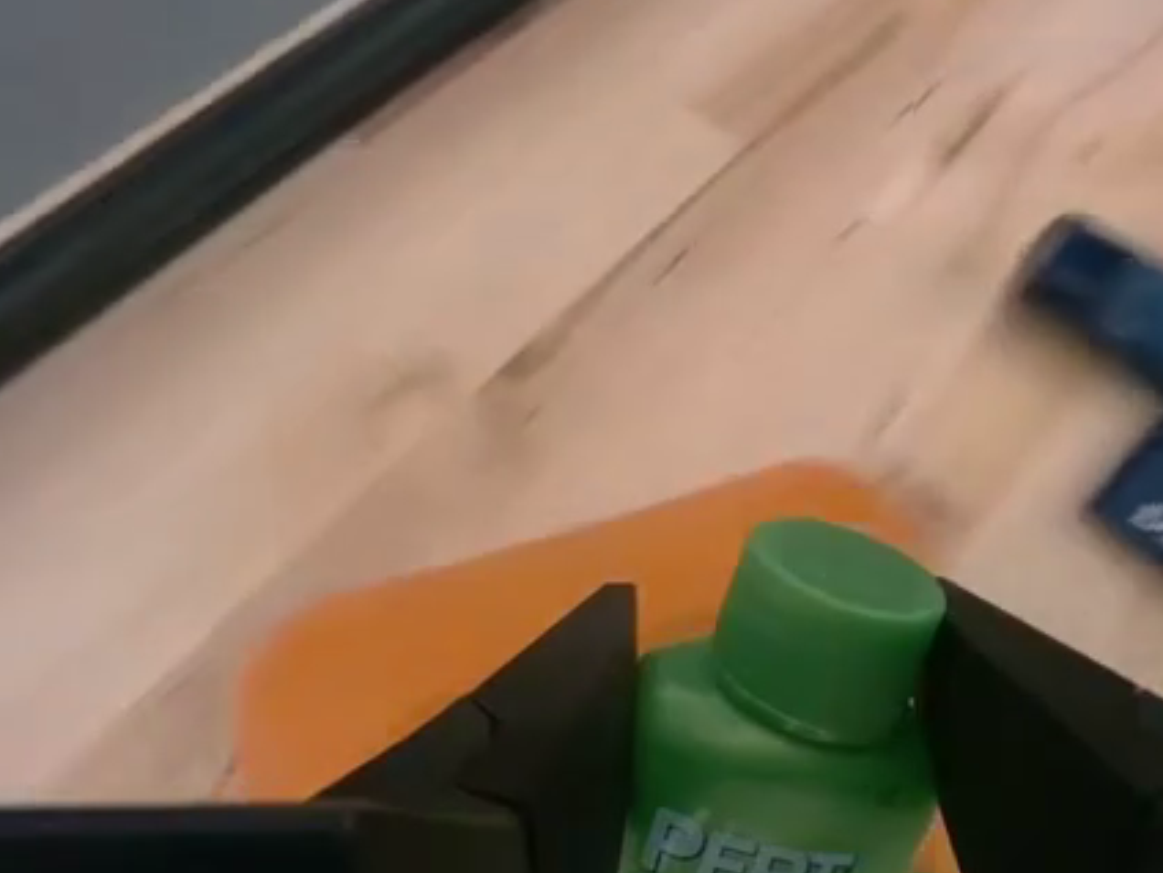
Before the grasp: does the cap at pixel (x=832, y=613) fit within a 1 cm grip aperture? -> no
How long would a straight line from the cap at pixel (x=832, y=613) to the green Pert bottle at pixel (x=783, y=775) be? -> about 1.7 cm
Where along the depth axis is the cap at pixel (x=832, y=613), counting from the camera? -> about 8.6 cm
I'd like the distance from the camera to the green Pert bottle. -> about 8.7 cm
